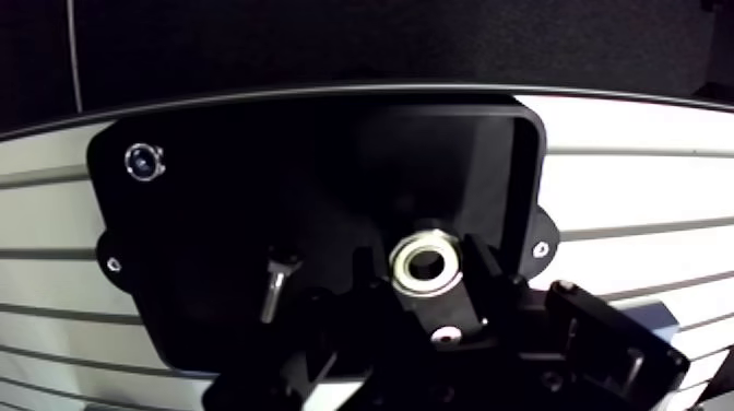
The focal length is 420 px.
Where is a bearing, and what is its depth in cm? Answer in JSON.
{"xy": [401, 267], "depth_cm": 17.6}
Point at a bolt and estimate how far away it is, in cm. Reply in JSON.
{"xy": [275, 286], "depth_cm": 19.8}
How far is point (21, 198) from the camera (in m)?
0.189
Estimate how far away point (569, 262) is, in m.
0.211
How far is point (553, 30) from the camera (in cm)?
17.0
